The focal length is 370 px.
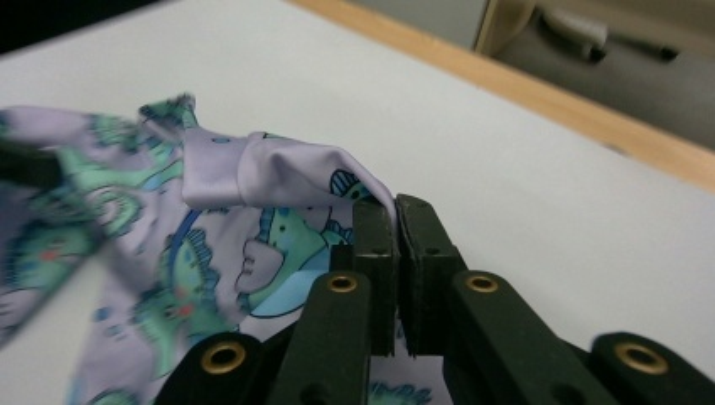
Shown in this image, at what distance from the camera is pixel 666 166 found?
1.160ft

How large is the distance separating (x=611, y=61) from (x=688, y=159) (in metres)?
1.540

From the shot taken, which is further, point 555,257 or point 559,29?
point 559,29

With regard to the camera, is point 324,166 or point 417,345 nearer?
point 417,345

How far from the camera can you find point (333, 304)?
0.063m

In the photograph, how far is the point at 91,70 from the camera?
0.381 m

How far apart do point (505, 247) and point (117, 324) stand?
25.8 centimetres

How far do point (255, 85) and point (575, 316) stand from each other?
0.343 meters

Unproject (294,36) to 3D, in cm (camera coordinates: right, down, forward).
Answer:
(-7.5, -19.9, 43.9)

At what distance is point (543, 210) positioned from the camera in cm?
28.9

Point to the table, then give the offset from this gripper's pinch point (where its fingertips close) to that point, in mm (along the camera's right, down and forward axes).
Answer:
(279, 95), offset (-87, -113, 255)

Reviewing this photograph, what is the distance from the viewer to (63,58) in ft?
1.282

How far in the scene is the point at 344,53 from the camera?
0.421m

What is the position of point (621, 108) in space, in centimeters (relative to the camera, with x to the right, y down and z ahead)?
(99.3, -35.0, 136.4)

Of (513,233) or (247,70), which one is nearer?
(513,233)

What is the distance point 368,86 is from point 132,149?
24.1 centimetres

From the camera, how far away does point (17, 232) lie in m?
0.222

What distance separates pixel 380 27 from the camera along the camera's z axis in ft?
1.641
